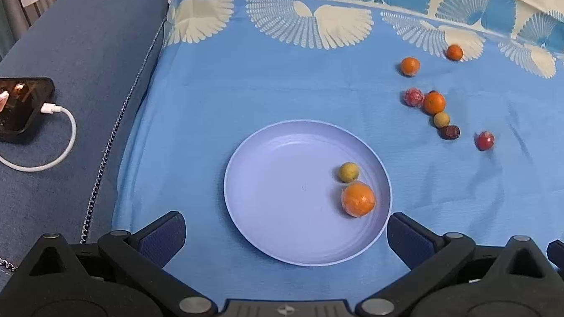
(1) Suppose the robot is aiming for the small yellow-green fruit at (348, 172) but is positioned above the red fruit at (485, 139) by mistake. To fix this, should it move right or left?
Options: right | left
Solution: left
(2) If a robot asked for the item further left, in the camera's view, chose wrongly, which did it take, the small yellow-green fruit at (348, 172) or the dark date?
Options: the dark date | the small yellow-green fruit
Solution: the dark date
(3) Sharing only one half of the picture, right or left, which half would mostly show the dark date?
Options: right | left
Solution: right
